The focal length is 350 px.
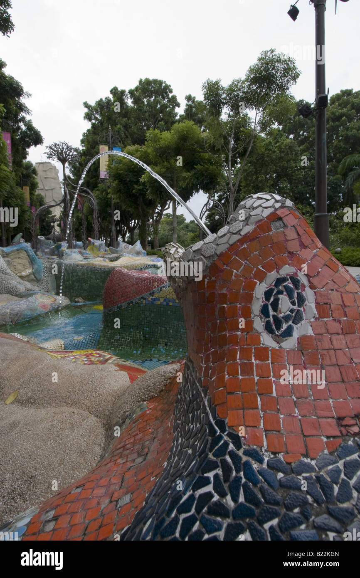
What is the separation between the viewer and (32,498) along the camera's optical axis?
79.2 inches

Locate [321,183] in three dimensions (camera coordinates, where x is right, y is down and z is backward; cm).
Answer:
(158, -118, -390)

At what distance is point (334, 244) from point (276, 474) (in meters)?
18.2

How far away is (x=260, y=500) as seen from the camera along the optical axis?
45.9 inches

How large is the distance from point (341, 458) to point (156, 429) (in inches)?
43.2

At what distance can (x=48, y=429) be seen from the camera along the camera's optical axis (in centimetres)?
259

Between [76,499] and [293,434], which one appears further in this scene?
[76,499]

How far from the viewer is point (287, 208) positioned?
1.63 meters

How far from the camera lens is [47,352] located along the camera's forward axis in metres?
4.18

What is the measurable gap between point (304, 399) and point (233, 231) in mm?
781

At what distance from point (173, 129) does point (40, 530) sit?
16609mm

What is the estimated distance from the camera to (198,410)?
5.23ft

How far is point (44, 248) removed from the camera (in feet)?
78.1

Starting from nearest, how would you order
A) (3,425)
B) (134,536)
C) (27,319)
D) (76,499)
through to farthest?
(134,536)
(76,499)
(3,425)
(27,319)

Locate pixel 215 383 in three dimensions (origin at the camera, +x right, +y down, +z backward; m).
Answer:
(0.15, 0.41, -1.52)

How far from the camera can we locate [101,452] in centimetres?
241

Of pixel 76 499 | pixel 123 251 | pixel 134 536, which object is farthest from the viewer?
pixel 123 251

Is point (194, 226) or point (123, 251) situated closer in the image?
point (123, 251)

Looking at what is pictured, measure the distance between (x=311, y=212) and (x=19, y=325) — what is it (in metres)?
19.9

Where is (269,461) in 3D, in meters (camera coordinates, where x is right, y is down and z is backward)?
(0.32, 0.62, -1.25)

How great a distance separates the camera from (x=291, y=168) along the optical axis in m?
22.7
